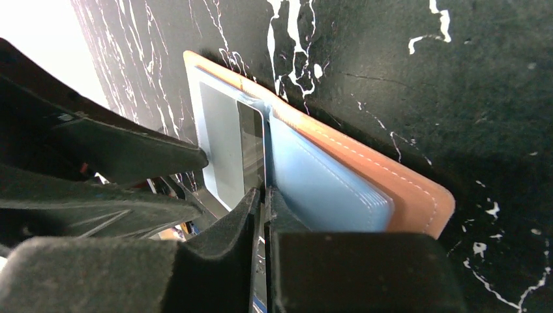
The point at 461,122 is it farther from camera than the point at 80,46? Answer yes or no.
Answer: No
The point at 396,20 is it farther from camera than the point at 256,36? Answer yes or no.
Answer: No
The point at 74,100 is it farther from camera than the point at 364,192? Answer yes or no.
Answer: Yes
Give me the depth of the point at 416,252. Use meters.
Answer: 0.033m
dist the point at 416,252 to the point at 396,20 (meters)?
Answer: 0.063m
